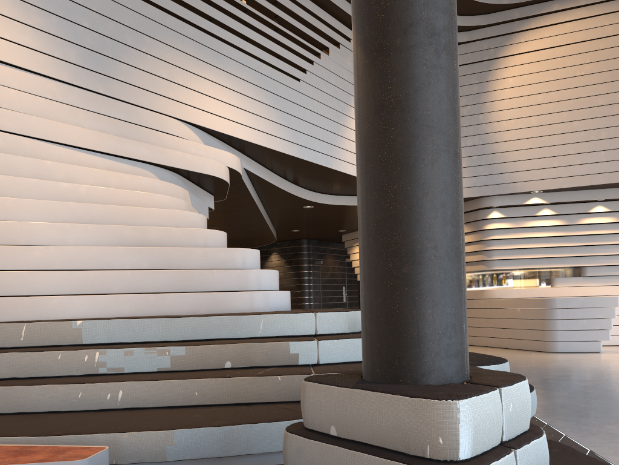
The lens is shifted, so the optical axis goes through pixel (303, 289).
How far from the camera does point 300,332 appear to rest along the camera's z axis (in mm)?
3810

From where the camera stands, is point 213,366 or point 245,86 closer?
point 213,366

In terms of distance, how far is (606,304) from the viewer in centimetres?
865

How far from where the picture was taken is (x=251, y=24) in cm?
642

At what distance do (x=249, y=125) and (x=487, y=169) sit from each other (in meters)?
4.80

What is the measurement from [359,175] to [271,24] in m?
5.75

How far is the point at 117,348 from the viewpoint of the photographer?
340cm

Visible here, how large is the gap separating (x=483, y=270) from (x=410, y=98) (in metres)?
9.25

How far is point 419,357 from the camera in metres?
1.74

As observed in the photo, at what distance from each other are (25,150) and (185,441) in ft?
9.34

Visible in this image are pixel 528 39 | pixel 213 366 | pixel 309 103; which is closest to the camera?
pixel 213 366

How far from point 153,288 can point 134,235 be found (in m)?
0.49

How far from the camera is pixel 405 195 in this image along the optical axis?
5.76 ft

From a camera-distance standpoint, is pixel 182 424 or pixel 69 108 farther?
pixel 69 108

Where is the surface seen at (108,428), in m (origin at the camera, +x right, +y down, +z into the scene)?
(-0.99, 0.71, 2.72)

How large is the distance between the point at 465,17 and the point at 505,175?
278 centimetres

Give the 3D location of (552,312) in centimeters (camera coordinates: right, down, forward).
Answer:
(412, 36, 881)

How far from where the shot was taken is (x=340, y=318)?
3893 millimetres

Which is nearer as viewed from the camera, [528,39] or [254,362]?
[254,362]

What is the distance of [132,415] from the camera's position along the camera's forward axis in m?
3.01

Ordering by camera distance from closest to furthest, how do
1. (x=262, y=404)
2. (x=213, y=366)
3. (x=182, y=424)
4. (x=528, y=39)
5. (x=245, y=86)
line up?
(x=182, y=424) → (x=262, y=404) → (x=213, y=366) → (x=245, y=86) → (x=528, y=39)

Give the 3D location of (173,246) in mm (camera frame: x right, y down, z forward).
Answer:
(-1054, -357, 4316)

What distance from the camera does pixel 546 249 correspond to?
31.6 ft
